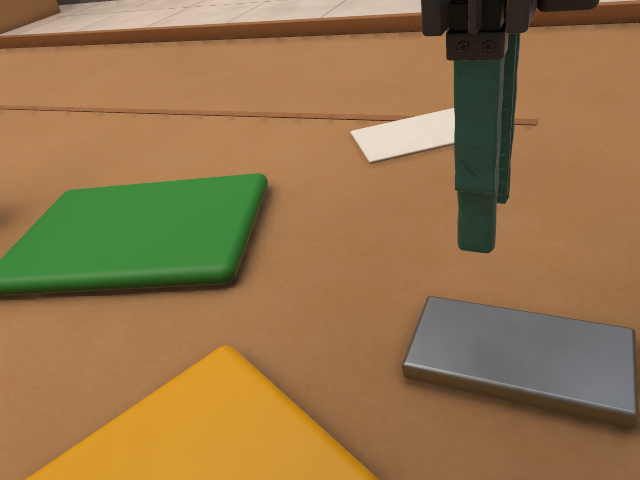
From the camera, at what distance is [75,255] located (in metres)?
0.481

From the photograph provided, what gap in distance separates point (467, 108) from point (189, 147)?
532mm

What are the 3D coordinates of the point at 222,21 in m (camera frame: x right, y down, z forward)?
(-0.283, -0.635, 1.541)

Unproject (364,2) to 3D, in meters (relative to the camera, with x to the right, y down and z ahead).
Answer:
(0.123, -0.656, 1.464)

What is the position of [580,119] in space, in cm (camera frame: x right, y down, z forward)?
(29.1, -13.5, 59.2)

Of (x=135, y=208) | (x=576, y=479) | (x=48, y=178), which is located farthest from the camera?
(x=48, y=178)

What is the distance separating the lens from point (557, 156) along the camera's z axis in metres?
0.534

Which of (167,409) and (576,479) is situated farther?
(167,409)

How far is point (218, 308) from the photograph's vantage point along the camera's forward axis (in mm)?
422

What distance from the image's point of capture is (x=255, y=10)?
159.8 centimetres

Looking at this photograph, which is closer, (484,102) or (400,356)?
(484,102)

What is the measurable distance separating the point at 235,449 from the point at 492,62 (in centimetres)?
23.4

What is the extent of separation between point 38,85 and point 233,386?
0.985 metres

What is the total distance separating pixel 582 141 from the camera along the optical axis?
0.552 meters

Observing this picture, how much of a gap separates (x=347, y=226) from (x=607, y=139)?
0.292 meters

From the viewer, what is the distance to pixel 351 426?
31.5 cm

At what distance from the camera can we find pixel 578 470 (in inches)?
10.78

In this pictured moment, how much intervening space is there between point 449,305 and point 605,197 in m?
0.206

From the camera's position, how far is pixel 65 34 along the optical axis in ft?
4.334

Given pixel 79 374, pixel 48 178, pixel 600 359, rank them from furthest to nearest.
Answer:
1. pixel 48 178
2. pixel 79 374
3. pixel 600 359

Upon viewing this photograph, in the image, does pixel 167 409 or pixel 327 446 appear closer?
pixel 327 446

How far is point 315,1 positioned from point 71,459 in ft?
4.999

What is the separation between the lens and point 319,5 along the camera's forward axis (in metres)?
1.520
